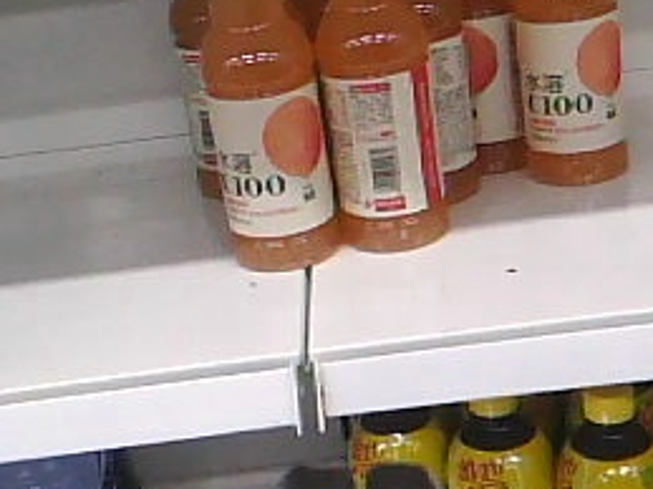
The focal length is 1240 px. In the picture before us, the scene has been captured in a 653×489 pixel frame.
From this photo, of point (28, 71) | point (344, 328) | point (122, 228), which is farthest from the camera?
point (28, 71)

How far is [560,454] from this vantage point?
2.461 feet

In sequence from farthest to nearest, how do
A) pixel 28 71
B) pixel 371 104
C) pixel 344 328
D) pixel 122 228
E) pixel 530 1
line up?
pixel 28 71, pixel 122 228, pixel 530 1, pixel 371 104, pixel 344 328

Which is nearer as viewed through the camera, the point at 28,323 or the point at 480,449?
the point at 28,323

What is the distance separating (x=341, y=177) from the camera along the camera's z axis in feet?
2.342

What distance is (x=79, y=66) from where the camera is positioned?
3.014 ft

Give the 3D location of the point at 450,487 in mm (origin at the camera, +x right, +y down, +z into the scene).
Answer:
(77, 152, 776)

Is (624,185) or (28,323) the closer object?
(28,323)

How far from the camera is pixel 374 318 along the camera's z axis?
650 millimetres

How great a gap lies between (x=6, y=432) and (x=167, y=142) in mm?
352

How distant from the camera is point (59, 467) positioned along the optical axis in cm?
82.2

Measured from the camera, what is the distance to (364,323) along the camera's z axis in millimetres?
646

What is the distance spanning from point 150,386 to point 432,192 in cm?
20.3

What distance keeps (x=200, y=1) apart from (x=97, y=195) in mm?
176

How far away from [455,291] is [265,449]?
0.431 metres

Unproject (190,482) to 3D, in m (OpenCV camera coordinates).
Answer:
(-0.115, 0.202, 1.062)

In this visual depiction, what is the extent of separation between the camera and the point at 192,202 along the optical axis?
0.844 metres

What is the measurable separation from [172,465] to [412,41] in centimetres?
51.1

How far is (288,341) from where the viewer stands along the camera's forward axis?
2.103ft

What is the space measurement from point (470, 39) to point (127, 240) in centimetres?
25.0

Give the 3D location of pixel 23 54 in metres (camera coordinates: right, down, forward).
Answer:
(-0.220, -0.138, 0.915)

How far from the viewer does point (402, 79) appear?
0.683m

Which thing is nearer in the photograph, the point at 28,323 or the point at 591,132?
the point at 28,323
